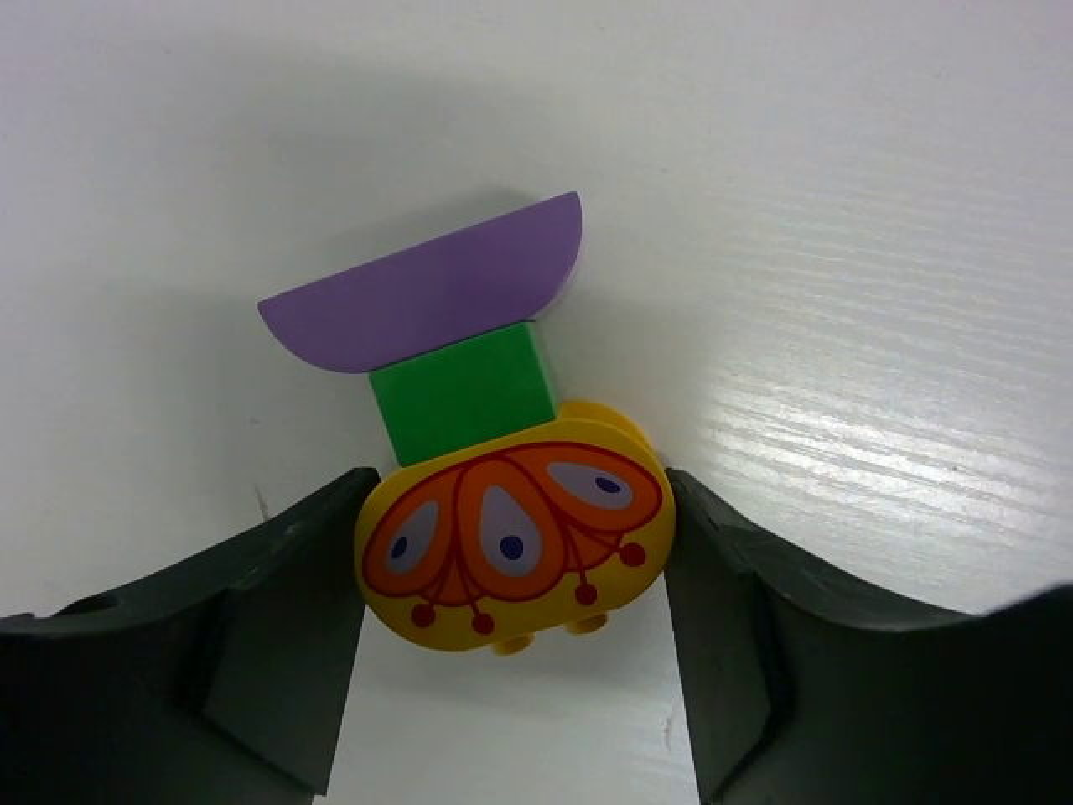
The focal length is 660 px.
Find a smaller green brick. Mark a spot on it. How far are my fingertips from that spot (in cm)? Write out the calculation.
Where the fingertips would meet: at (515, 483), depth ~ 14.9 cm
Smaller green brick: at (478, 389), depth ~ 12.1 cm
Forward = object depth - fingertip depth = 12.1 - 14.9 = -2.8 cm
Right of the fingertips ~ -0.6 cm
Down from the fingertips ~ -2.0 cm
Total distance = sqrt(forward**2 + right**2 + down**2) = sqrt((-2.8)**2 + (-0.6)**2 + (-2.0)**2) = 3.5 cm
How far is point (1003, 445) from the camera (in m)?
0.144
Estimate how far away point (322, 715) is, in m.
0.112
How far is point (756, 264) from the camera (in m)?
0.145
